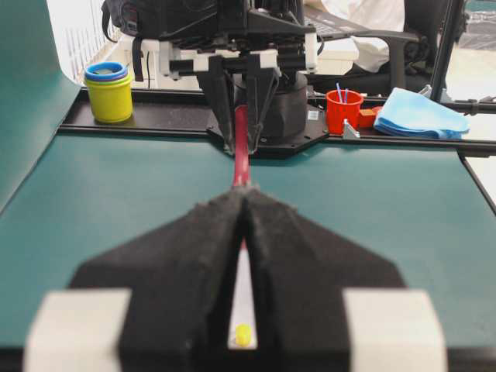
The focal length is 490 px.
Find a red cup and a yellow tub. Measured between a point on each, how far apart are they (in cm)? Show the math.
Red cup: pixel (345, 111), depth ~ 80.9 cm
Yellow tub: pixel (109, 96), depth ~ 78.8 cm
Gap in the image plane ~ 38.2 cm
Depth gap = 80.9 - 78.8 = 2.1 cm
Distance = sqrt(gap in the image plane**2 + depth gap**2) = sqrt(38.2**2 + 2.1**2) = 38.3 cm
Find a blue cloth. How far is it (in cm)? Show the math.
Pixel: (418, 114)
Opposite edges: (381, 108), (469, 131)
Apparent size = sqrt((469 - 381)**2 + (131 - 108)**2) = 91 px
True size ~ 14.8 cm
Distance = focal length * true size / apparent size = 490 * 14.8 / 91 = 79.7 cm
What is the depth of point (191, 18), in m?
0.348
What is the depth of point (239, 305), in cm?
46.0
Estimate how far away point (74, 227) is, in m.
0.581
